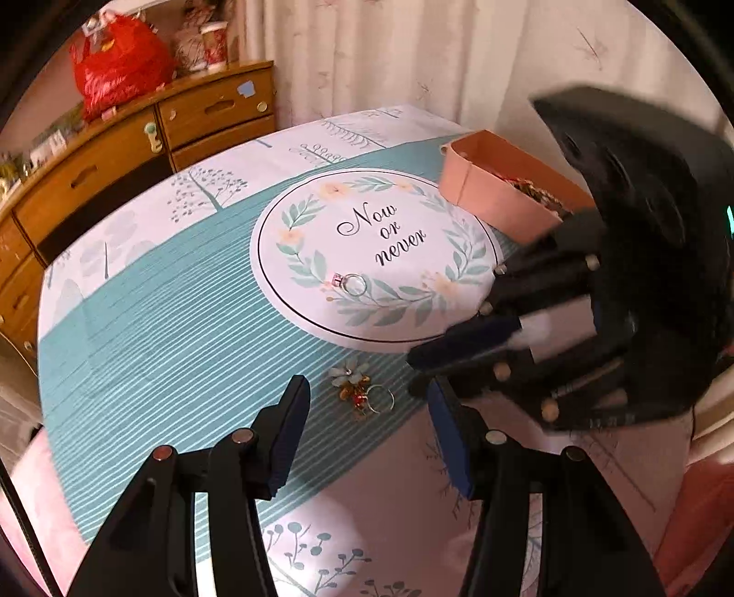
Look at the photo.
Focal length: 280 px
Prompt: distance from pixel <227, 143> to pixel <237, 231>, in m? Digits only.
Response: 0.664

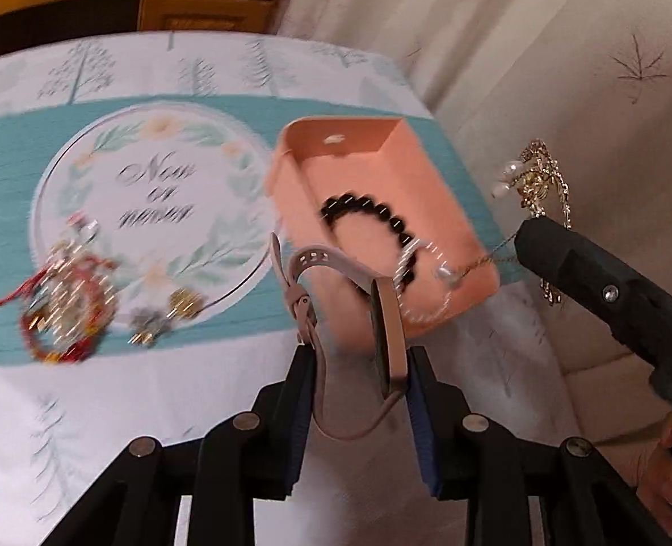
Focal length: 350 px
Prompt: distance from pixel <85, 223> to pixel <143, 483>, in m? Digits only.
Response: 0.206

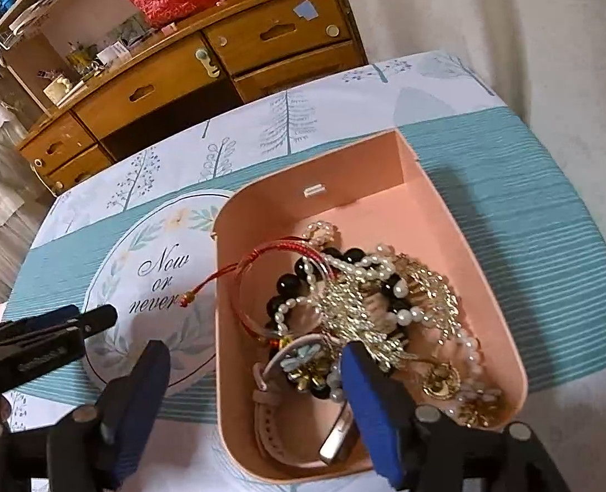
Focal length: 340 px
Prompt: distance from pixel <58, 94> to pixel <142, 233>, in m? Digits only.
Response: 0.996

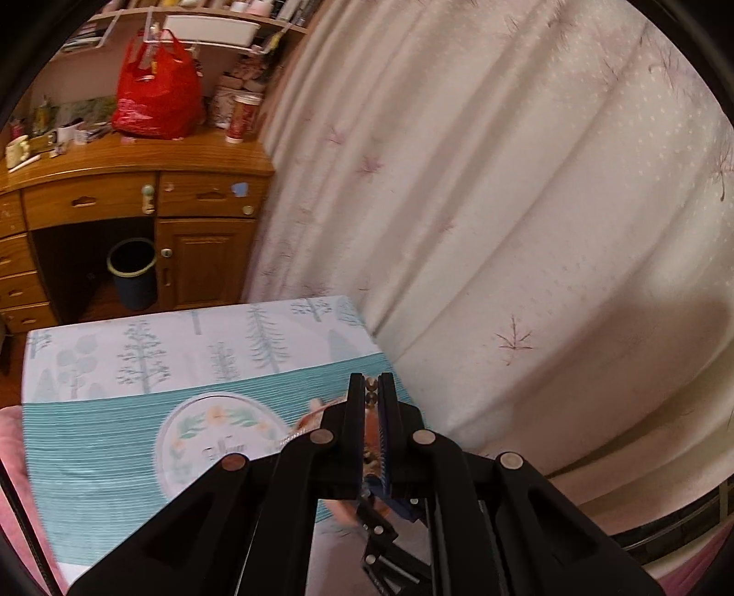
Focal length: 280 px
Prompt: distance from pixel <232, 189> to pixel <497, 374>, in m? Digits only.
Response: 0.800

